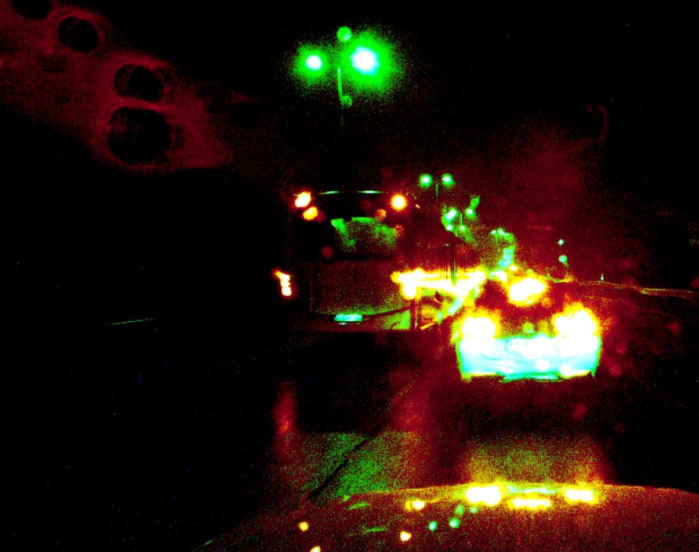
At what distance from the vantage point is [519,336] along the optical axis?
19.9 ft

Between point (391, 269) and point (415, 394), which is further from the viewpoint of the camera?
point (391, 269)

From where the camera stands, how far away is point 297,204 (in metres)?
11.4

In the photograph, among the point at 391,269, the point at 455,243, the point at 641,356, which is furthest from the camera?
the point at 455,243

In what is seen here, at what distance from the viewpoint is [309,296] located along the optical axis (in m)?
11.3

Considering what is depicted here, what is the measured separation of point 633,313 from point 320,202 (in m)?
12.1

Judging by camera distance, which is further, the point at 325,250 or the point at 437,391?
the point at 325,250

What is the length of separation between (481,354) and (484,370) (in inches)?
7.2

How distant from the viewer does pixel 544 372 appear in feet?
19.5

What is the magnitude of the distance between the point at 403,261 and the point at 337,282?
4.19 feet

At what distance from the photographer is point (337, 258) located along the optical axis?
1112 centimetres

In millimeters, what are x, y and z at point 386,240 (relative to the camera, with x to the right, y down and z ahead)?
(676, -664, 10881)

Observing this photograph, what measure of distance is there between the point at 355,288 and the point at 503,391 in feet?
17.4

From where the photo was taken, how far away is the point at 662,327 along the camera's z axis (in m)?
13.2

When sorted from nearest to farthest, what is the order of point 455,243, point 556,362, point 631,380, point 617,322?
point 556,362, point 631,380, point 617,322, point 455,243

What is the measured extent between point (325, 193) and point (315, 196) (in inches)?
8.4

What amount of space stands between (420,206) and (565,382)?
6.54 metres

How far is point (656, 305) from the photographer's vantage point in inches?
796

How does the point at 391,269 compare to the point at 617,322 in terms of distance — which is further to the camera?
the point at 617,322

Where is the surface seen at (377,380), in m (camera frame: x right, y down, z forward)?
(0.51, 1.95, 10.90)

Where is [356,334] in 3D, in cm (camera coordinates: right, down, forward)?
(13, 110, 1108)

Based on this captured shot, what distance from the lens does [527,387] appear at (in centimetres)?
651

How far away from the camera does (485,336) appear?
20.3ft
